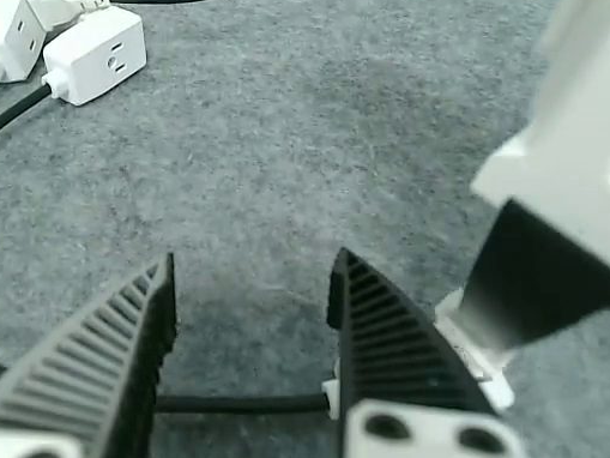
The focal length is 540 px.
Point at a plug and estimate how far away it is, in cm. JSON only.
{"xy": [96, 54], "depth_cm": 24.9}
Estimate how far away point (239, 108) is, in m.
0.274
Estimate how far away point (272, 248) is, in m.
0.220
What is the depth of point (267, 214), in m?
0.231
